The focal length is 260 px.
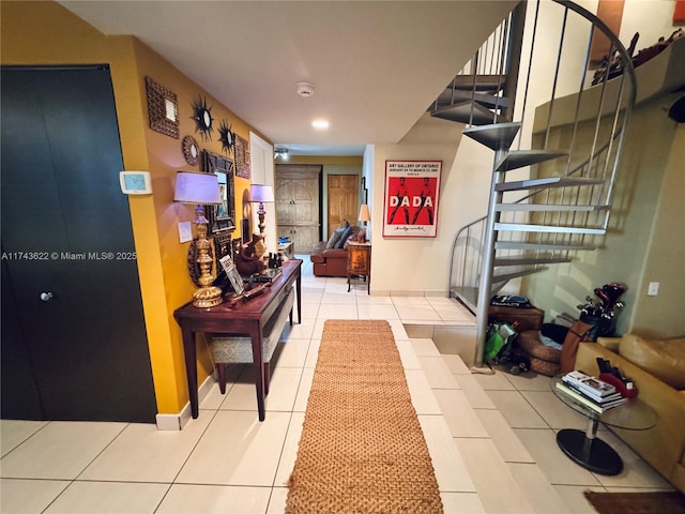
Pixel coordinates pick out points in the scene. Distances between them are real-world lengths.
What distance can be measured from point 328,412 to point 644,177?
3368 millimetres

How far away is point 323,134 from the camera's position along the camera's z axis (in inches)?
128

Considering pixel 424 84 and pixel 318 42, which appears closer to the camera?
pixel 318 42

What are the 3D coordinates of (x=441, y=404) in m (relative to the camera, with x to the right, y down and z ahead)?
(0.75, 1.11, 1.95)

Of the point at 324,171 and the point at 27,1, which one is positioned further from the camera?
the point at 324,171

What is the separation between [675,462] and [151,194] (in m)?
3.46

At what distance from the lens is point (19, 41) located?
4.22 feet

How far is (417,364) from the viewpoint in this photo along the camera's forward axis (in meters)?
2.28

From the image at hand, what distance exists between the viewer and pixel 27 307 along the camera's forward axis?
152 centimetres

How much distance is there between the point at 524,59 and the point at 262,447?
545cm

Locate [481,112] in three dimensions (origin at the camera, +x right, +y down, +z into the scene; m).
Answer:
(1.21, -1.26, 2.26)

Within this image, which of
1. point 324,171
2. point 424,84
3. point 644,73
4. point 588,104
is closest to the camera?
point 424,84

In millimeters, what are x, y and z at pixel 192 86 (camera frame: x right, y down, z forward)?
(-1036, -1176, 1774)

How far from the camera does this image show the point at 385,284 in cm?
395

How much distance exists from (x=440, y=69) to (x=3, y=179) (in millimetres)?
2552

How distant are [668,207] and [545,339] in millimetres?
1580

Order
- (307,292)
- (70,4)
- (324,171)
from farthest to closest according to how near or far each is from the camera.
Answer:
(324,171) > (307,292) > (70,4)

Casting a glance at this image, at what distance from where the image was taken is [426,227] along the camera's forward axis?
3.77 meters

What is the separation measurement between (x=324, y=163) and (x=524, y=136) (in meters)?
4.28

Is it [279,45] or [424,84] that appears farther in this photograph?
[424,84]

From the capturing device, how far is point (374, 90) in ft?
6.31

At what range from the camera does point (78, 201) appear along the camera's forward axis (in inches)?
56.4

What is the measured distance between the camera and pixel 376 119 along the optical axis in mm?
2596
